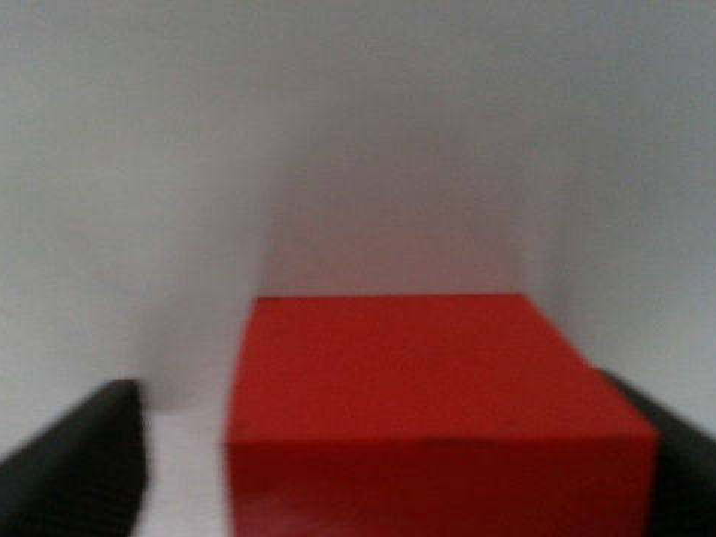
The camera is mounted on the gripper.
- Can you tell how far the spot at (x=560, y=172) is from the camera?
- 11.8 centimetres
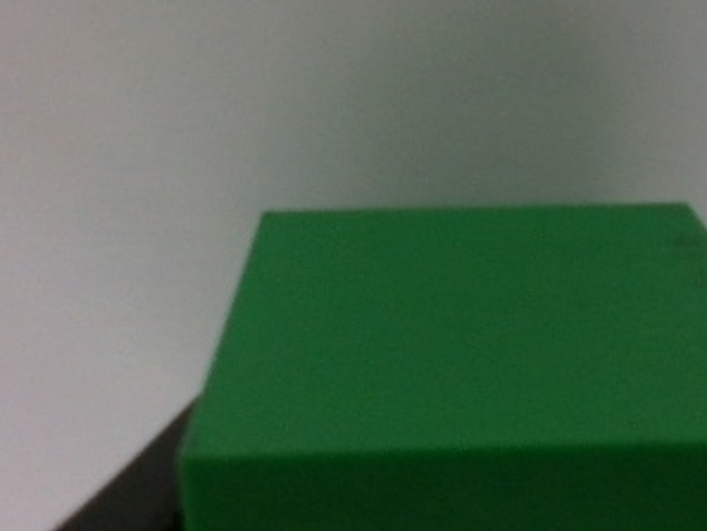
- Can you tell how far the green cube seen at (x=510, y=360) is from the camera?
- 10.0 centimetres
